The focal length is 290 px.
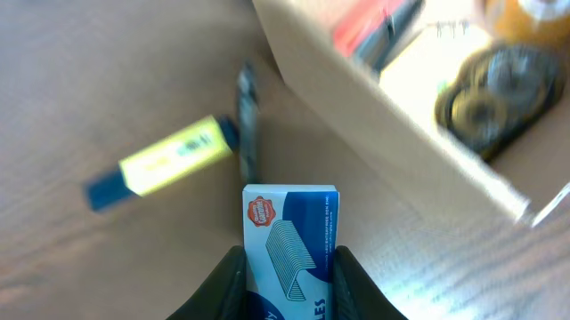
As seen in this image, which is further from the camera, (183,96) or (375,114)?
(183,96)

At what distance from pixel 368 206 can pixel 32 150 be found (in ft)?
0.896

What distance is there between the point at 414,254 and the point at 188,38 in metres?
0.234

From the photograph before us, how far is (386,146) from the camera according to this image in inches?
5.46

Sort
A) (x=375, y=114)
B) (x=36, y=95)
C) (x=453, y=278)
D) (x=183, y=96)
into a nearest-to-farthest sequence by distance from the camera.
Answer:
(x=375, y=114), (x=453, y=278), (x=183, y=96), (x=36, y=95)

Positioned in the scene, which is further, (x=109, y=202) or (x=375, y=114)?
(x=109, y=202)

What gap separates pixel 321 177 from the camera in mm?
197

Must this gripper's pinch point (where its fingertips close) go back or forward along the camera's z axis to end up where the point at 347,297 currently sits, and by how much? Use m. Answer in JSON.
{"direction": "back", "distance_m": 0.028}

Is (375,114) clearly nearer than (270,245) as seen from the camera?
No

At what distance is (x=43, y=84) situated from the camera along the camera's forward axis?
0.827 feet

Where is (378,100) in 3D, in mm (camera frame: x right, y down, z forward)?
(33, -22, 106)

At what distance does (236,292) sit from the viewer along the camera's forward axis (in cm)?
7.4

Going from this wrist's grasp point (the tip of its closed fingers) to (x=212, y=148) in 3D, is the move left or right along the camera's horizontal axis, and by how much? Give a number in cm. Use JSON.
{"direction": "left", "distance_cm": 5.1}

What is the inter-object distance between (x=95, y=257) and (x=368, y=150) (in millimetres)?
207

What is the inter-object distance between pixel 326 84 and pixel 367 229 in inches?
3.85

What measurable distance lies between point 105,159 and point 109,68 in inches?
3.19

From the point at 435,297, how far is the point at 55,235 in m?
0.271

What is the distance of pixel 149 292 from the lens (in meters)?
0.198

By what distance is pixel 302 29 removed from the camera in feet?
0.379

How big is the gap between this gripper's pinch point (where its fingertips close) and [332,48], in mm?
78

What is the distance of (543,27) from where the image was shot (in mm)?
180

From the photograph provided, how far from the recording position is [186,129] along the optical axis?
0.220m

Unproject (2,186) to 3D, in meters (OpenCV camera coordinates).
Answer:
(-0.235, 0.022, 0.236)

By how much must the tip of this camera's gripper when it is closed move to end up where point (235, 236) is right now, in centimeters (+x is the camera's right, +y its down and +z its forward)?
(-3.4, 1.9, 10.1)

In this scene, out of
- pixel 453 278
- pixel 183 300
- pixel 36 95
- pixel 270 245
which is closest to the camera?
pixel 270 245

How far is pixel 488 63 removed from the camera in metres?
0.170

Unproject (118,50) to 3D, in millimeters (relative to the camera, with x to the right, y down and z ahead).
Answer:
(-146, -95, 247)
